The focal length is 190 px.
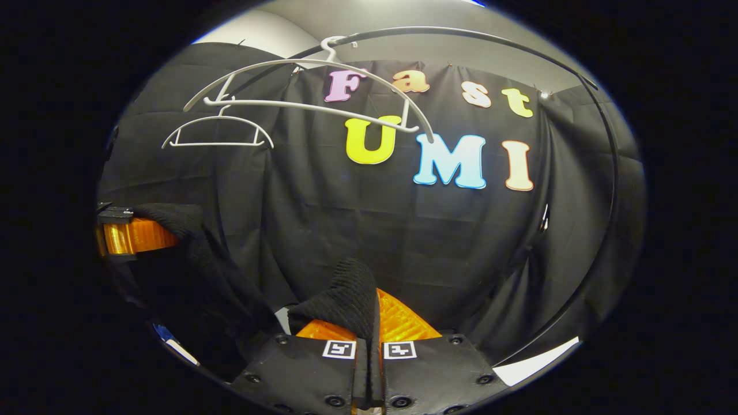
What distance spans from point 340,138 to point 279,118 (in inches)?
20.05

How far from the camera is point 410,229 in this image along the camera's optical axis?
0.869m

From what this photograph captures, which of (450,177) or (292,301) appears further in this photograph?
(292,301)

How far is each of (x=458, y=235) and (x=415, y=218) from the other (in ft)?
0.760

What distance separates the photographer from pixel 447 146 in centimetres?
80.8

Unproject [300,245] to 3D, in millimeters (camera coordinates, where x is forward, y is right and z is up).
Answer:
(1023, -414, -225)

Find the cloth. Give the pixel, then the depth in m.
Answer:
(346,300), 0.102 m

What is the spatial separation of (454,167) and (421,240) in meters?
0.435

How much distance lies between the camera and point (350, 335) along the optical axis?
2.93 inches

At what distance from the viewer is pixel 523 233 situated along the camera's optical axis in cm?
69.3

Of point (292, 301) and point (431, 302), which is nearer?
point (431, 302)

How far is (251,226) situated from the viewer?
3.124 ft

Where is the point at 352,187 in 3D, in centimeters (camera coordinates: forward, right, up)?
(93.9, -9.2, 14.1)

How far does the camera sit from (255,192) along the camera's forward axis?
0.966m

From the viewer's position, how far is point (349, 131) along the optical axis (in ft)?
2.996

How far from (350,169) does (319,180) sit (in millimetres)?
192

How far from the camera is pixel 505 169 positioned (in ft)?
2.350
